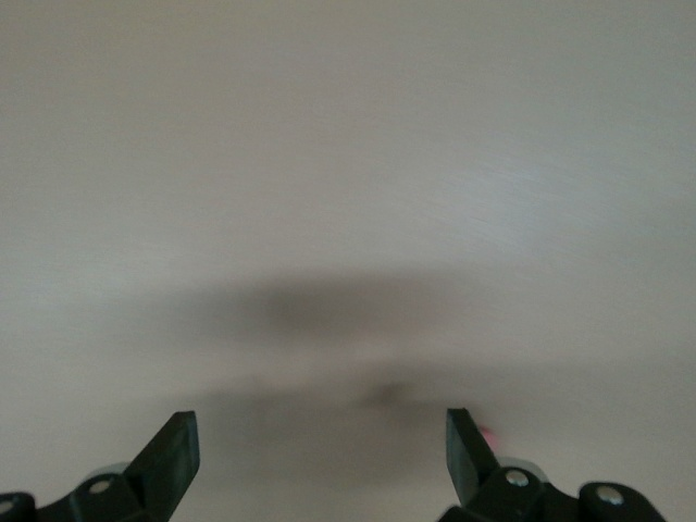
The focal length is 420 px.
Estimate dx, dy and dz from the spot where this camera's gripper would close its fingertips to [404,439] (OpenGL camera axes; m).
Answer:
(0.037, -0.027, -0.042)

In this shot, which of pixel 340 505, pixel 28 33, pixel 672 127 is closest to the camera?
pixel 672 127

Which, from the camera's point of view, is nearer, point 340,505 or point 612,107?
point 612,107

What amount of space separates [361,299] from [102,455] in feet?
0.555

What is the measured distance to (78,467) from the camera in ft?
0.763

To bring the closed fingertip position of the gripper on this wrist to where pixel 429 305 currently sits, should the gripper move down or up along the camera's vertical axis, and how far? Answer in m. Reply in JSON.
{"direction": "up", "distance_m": 0.039}

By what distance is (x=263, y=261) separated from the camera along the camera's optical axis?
8.47 inches

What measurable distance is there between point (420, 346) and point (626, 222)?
0.110 m

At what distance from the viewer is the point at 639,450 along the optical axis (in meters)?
0.190

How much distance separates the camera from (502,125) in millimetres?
197

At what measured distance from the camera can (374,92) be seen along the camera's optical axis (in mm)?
206

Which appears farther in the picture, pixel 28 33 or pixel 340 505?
pixel 28 33

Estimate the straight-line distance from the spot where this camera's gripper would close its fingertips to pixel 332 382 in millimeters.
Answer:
47

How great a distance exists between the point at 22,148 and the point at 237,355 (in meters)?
0.170

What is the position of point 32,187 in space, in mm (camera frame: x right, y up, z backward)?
(-179, 42, -234)

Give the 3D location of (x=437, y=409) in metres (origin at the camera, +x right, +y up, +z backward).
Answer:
(0.042, -0.071, -0.203)

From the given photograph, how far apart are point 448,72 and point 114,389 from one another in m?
0.240

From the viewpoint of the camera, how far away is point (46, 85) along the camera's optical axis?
23.2 centimetres

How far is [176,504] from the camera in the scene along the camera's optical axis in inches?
5.10

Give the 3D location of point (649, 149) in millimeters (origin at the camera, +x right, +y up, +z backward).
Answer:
(135, 51, -188)

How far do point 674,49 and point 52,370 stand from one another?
352mm

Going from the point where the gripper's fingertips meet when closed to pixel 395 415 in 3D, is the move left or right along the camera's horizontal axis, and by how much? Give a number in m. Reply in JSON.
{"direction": "right", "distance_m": 0.033}

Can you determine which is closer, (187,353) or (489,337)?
(489,337)

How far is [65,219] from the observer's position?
232 millimetres

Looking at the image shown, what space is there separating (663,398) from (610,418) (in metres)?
0.025

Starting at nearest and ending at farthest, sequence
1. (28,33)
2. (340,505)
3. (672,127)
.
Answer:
(672,127), (340,505), (28,33)

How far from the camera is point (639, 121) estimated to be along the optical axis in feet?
0.619
